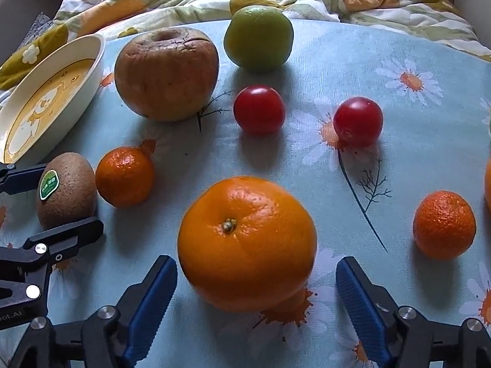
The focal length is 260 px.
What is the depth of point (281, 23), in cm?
15.1
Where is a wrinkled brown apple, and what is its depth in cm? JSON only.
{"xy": [167, 73], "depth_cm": 12.6}
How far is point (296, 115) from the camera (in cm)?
16.5
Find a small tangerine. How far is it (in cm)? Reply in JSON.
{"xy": [123, 176], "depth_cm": 12.7}
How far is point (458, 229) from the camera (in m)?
0.092
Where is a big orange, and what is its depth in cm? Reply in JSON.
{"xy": [248, 242], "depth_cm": 8.7}
